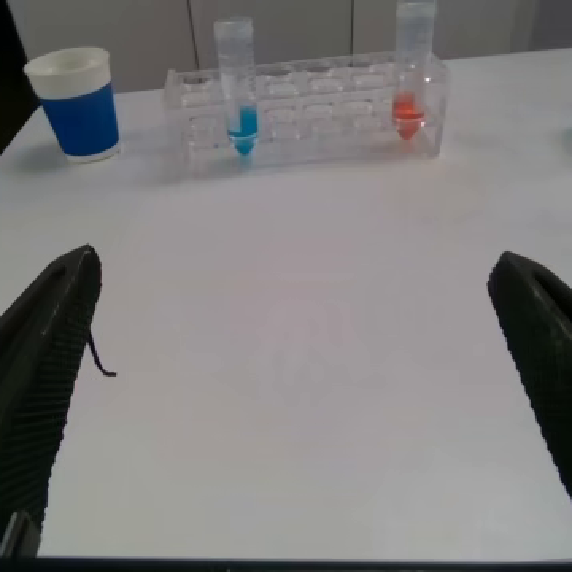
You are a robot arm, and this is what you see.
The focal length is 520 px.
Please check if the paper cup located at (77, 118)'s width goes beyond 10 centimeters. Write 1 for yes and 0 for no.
0
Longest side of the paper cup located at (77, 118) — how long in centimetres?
10.5
